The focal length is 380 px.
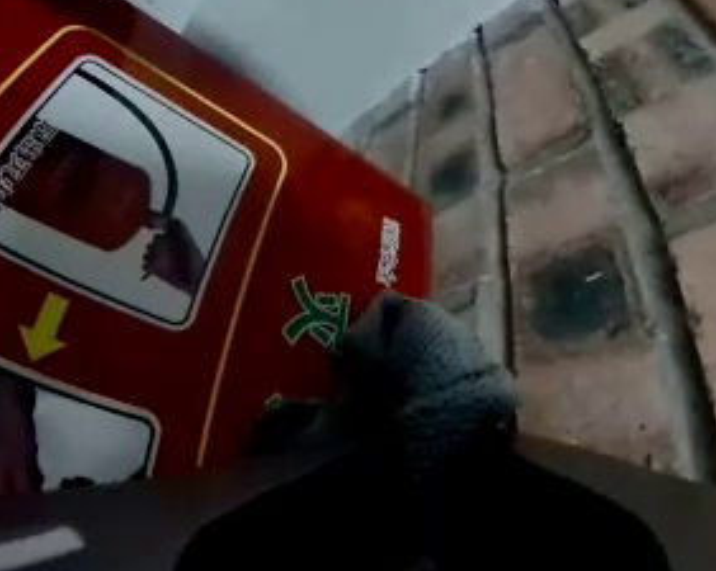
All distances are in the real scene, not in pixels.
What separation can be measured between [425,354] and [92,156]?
10.2 cm

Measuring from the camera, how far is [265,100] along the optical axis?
0.129m

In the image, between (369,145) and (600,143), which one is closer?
(600,143)

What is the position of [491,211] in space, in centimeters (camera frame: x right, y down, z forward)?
(6.0, -3.3, 16.6)

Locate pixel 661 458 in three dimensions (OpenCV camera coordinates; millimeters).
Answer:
(76, 48, 78)

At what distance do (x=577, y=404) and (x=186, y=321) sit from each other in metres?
0.112

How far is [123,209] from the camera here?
92 millimetres

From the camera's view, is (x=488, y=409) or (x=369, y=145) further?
(x=369, y=145)

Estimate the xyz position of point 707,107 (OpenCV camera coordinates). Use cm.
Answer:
(12.2, -6.2, 9.2)

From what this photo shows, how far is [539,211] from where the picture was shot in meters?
0.142

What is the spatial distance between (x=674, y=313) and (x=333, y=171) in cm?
12.3

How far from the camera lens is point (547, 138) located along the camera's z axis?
15.3 cm

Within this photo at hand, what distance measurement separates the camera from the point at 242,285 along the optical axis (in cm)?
10.6

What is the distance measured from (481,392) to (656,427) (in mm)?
50

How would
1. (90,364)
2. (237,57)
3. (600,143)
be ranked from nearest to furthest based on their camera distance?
(90,364), (600,143), (237,57)

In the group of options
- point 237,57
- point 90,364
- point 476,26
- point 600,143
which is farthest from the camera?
point 237,57

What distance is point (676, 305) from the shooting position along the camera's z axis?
3.44 inches

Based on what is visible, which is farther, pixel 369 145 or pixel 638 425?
pixel 369 145

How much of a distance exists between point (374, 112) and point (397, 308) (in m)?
0.277

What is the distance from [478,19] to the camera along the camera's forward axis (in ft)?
0.819

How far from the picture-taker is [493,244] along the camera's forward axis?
157 mm

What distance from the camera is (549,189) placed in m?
0.142

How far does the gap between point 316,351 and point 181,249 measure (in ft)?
0.152
